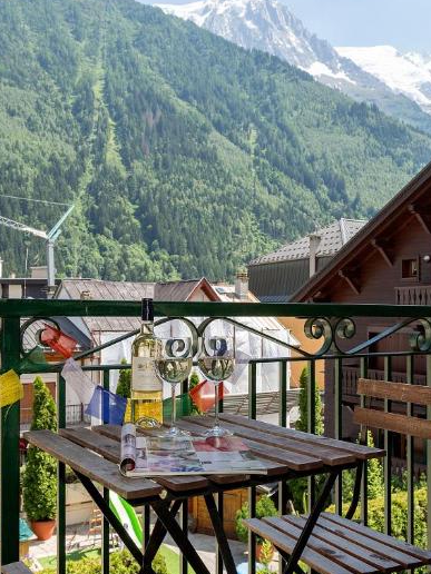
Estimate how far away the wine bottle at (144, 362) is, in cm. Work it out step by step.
Edge pixels: (144, 298), (144, 427)
Real size ≈ 34.0 cm
Size in the image = 427 − 298 = 129 px
Focal length ≈ 650 px
Distance = focal length × real size / size in the image = 650 × 34.0 / 129 = 171.3 cm
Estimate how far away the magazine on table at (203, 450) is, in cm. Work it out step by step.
Edge pixels: (119, 465), (267, 465)
Real size ≈ 32.7 cm
Size in the image = 267 − 119 = 148 px
Distance = focal length × real size / size in the image = 650 × 32.7 / 148 = 143.6 cm
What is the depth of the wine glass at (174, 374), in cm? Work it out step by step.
Edge pixels: (176, 338), (169, 437)
Real size ≈ 26.7 cm
Size in the image = √((176 − 169)² + (437 − 338)²) = 99 px
Distance = focal length × real size / size in the image = 650 × 26.7 / 99 = 175.3 cm
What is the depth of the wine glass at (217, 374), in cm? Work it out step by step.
Edge pixels: (216, 335), (216, 438)
Real size ≈ 28.3 cm
Size in the image = 438 − 335 = 103 px
Distance = focal length × real size / size in the image = 650 × 28.3 / 103 = 178.6 cm
